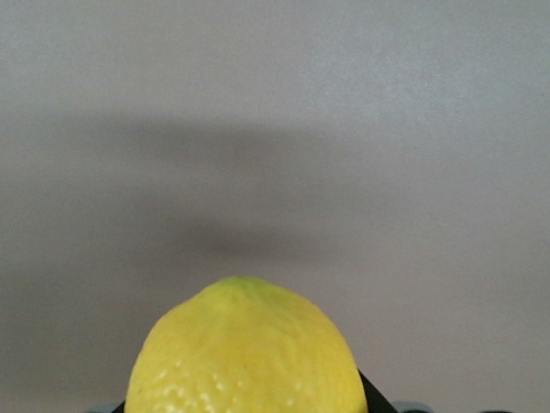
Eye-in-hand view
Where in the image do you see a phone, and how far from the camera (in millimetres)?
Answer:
not found
please estimate depth for the lemon at (245, 383)
I need it in millimetres.
Answer:
99
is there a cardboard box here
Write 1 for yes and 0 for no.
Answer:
0
